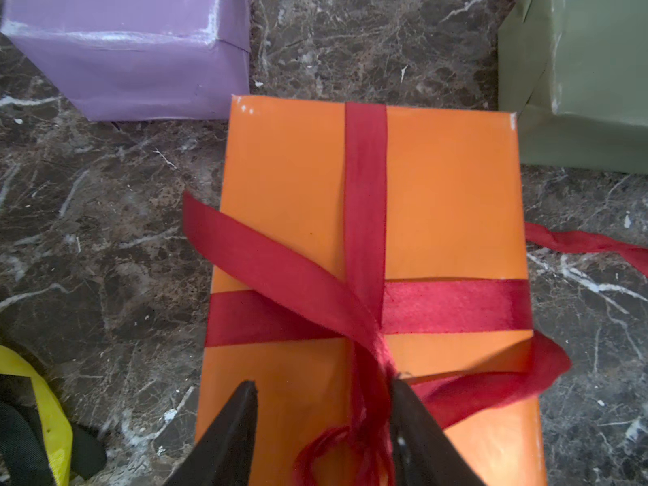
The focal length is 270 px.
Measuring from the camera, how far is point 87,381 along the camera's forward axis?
201 millimetres

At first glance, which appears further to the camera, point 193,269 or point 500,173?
point 193,269

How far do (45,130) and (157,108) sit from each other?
0.346 feet

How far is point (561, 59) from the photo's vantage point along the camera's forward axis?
195 mm

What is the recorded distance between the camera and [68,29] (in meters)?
0.16

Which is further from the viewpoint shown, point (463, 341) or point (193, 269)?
point (193, 269)

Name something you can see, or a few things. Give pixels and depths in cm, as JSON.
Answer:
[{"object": "knot", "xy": [376, 357], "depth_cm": 9.9}, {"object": "red ribbon", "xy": [365, 201], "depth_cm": 11.8}]

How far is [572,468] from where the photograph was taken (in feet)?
0.69

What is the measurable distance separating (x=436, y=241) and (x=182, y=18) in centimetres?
19.4

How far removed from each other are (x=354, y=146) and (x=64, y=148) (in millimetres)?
260

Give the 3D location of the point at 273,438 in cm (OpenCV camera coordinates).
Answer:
(-1.9, 6.9, 10.2)

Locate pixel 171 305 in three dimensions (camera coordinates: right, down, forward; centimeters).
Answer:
(-12.1, 4.6, 21.3)

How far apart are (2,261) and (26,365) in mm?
82

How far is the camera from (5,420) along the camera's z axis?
0.622 ft

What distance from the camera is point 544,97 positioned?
0.20m

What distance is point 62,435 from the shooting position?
191 mm

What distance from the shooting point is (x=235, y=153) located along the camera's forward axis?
120mm
